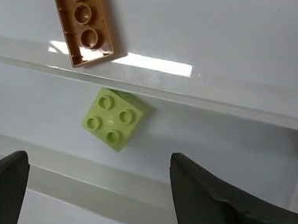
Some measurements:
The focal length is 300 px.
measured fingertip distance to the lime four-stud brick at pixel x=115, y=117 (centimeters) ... 5
